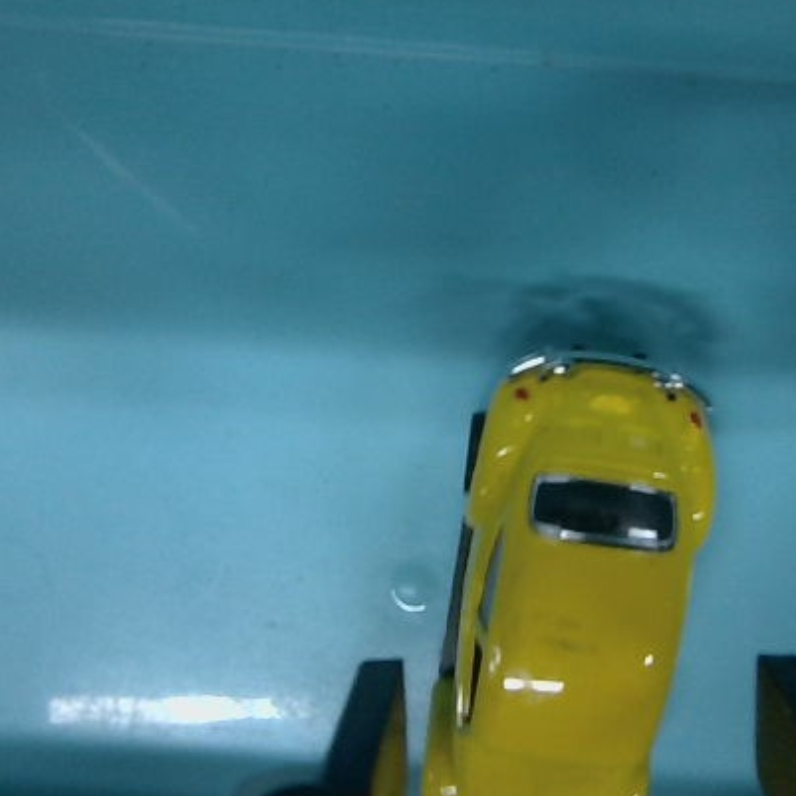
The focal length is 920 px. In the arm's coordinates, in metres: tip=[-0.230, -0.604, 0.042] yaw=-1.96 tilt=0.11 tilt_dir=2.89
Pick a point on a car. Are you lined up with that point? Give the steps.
Car: at (592, 485)
Where the gripper would land: (576, 689)
Gap right in the image ≈ 0.004 m
Gap up in the image ≈ 0.036 m
Image right, in the arm's axes = (cos(yaw), sin(yaw)) = (cos(-1.96), sin(-1.96)) = (-0.379, -0.925)
Image up, in the arm's axes = (-sin(yaw), cos(yaw)) = (0.925, -0.379)
Move = gap right · image right + gap up · image up = 0.004 · (-0.379, -0.925) + 0.036 · (0.925, -0.379) = (0.032, -0.017) m
Goal = tip + move = (-0.230, -0.604) + (0.032, -0.017) = (-0.198, -0.621) m
Distance to move = √(0.032² + (-0.017)²) = 0.036 m
Lined up (within 0.02 m)? 0.036 ≥ 0.02, so no
